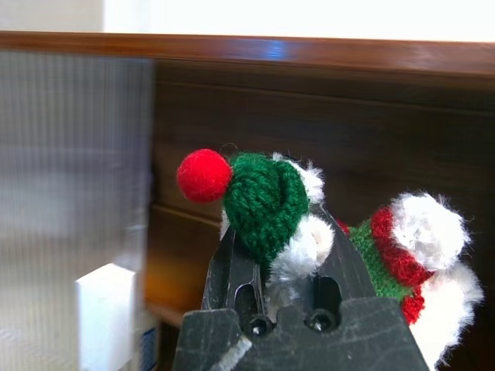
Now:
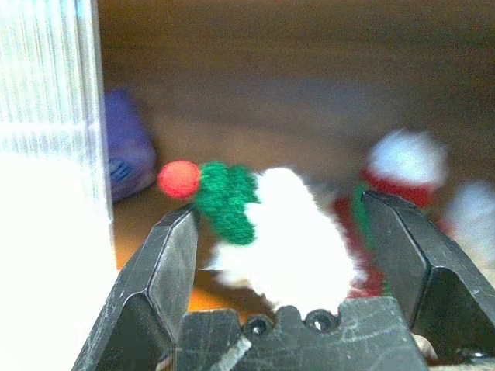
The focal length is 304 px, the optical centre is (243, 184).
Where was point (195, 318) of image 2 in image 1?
on the gripper
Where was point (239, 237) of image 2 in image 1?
moved
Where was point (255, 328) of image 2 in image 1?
on the gripper
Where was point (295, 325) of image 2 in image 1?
on the gripper
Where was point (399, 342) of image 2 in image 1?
on the gripper
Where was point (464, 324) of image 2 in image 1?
on the gripper
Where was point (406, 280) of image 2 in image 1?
on the gripper
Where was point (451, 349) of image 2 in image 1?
on the gripper
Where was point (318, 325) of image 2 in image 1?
on the gripper
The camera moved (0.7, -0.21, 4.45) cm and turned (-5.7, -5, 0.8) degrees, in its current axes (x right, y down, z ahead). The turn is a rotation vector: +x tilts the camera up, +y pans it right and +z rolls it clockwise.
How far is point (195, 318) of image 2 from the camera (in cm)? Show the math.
In image 1: it moves with the camera, so can't triangulate
Depth by eye ≈ 6.2 cm
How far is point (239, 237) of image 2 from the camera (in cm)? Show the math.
In image 1: it moved, so can't triangulate
Depth by eye ≈ 11.7 cm
